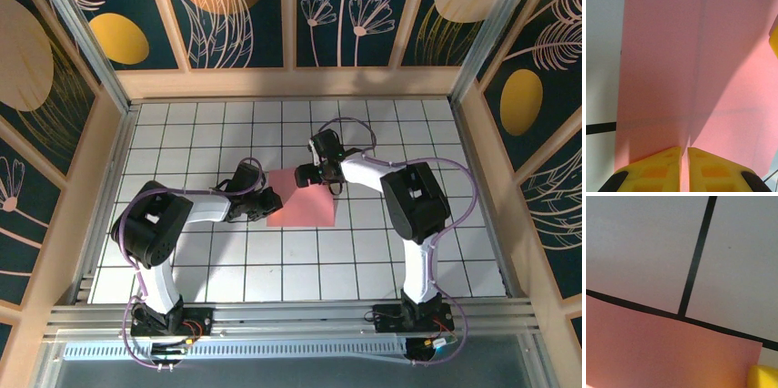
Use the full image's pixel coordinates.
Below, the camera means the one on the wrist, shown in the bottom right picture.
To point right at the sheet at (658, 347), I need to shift 0.001 meters right and 0.007 meters up.
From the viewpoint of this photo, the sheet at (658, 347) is 0.102 meters away.
